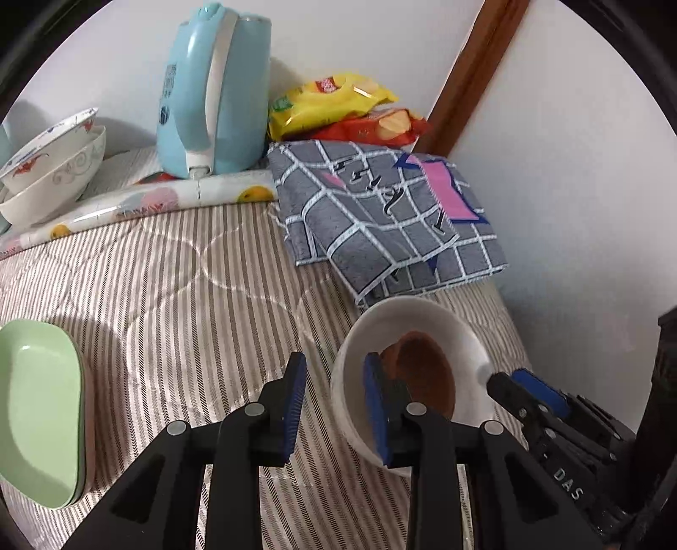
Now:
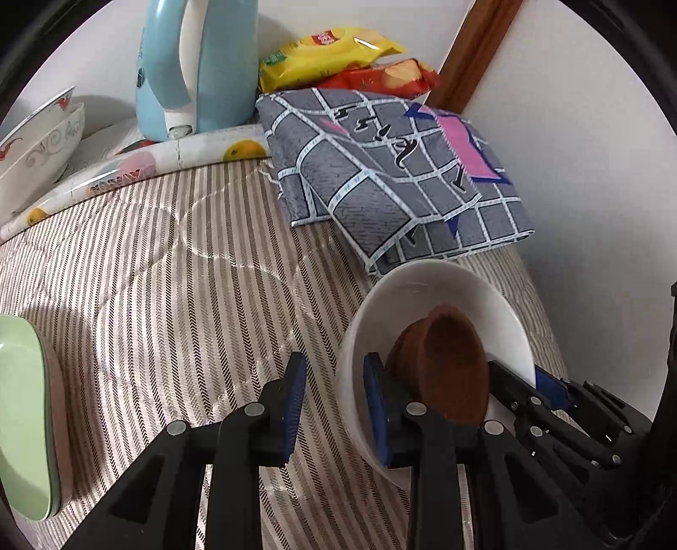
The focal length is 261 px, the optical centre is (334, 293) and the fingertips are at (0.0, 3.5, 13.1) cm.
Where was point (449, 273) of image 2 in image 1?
[423, 307]
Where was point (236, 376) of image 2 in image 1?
[251, 385]
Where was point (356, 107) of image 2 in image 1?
[352, 160]
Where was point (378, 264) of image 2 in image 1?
[366, 298]
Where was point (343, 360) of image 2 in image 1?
[336, 376]
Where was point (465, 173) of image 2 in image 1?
[445, 217]
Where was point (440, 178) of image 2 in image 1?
[422, 222]
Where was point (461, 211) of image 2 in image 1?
[439, 251]
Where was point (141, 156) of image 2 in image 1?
[165, 191]
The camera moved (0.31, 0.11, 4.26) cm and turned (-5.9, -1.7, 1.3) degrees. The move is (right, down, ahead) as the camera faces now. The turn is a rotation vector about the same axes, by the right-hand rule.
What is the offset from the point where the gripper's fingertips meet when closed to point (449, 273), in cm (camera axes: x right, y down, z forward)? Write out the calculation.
Match in image 1: (423, 307)
Lens distortion: too large to triangulate
Estimated depth ≈ 13.6 cm
Right of the camera ≈ 6.5 cm
Down from the camera ≈ -1.1 cm
Offset = (right, down, depth) - fingertips = (6.5, -1.1, 13.6) - (0.0, 3.5, 13.1) = (6.5, -4.6, 0.5) cm
Between the fingers? no
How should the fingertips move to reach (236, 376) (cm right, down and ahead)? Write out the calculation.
Match in image 1: (251, 385)
Lens distortion: small
Corrected for the turn = (251, 385) rotated by (5.9, 1.7, -1.3) degrees = (264, 357)
Parallax in x = 264 - 236 = 28 px
Pixels from centre = 264 - 334 = -70 px
Depth = (focal length · move right - pixels from centre · move ahead) / parallax = (261 · 0.31 - (-70) · 4.26) / 28 = (80.91 - (-298.2)) / 28 = 379.11 / 28 = 13.5 cm
Right of the camera ≈ -5.6 cm
Down from the camera ≈ 4.7 cm
Offset = (right, down, depth) - fingertips = (-5.6, 4.7, 13.5) - (0.0, 3.5, 13.1) = (-5.6, 1.2, 0.4) cm
Between the fingers? no
